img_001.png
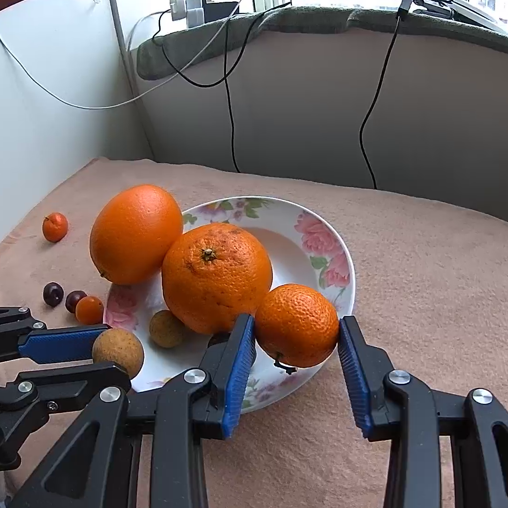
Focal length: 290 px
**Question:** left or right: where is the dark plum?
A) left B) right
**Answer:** A) left

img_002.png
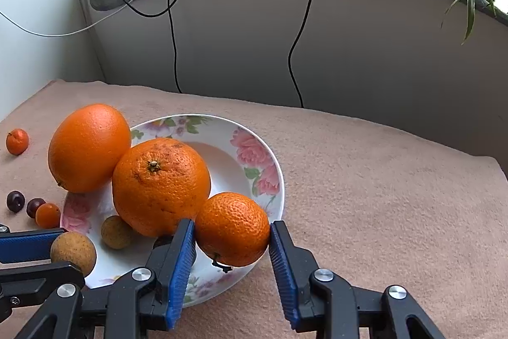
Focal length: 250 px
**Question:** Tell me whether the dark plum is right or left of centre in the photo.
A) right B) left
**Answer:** B) left

